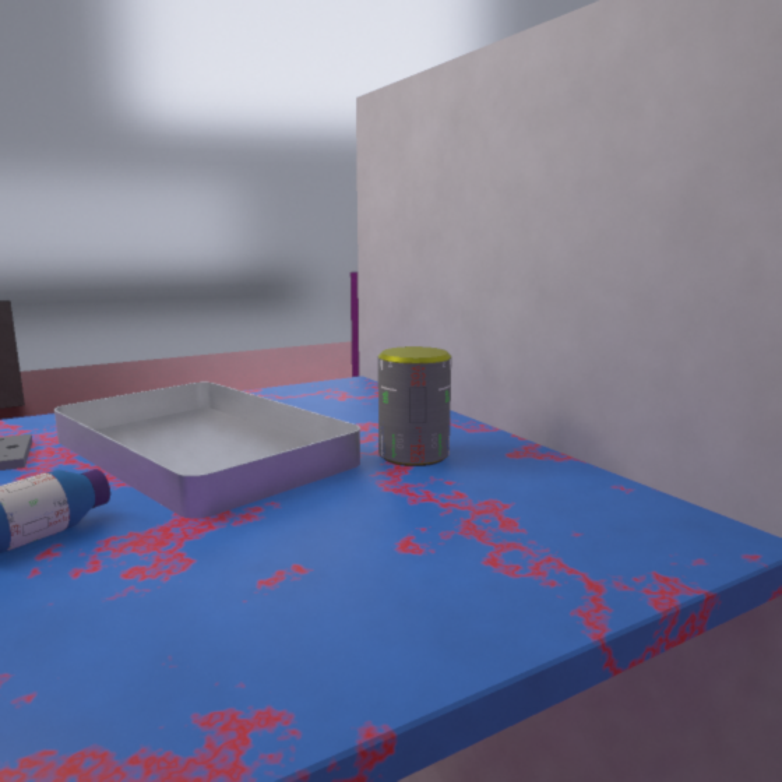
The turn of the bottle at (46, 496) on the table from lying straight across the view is 54 degrees.
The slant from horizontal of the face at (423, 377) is 90 degrees.
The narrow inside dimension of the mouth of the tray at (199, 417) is 19 centimeters.
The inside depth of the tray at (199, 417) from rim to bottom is 4 centimeters.
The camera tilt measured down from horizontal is 13 degrees.
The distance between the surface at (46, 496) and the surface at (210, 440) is 25 centimeters.
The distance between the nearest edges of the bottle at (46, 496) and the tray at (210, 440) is 4 centimeters.
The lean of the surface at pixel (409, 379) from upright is 0 degrees.
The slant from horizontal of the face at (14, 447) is 1 degree.
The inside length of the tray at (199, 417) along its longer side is 31 centimeters.
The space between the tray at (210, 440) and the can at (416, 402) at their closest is 2 centimeters.
